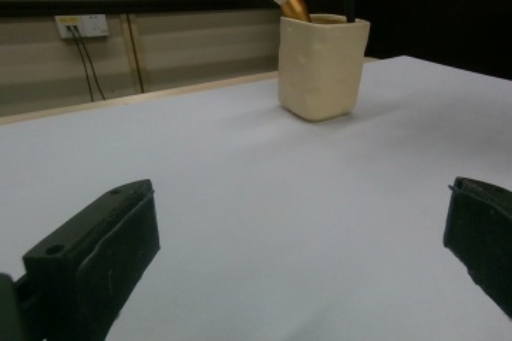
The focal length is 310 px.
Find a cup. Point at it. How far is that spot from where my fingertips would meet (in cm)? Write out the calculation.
Where the fingertips would meet: pixel (297, 191), depth ≈ 11.4 cm
Cup: pixel (322, 64), depth ≈ 32.8 cm
Ahead = object depth − fingertip depth = 32.8 − 11.4 = 21.4 cm
Right of the fingertips ≈ 4.5 cm
Down from the fingertips ≈ -12.1 cm
Total distance = √(ahead² + right² + down²) = √(21.4² + 4.5² + (-12.1)²) = 25.0 cm
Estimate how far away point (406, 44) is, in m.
1.176
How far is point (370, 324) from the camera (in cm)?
16.4
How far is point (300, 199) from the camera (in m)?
0.250
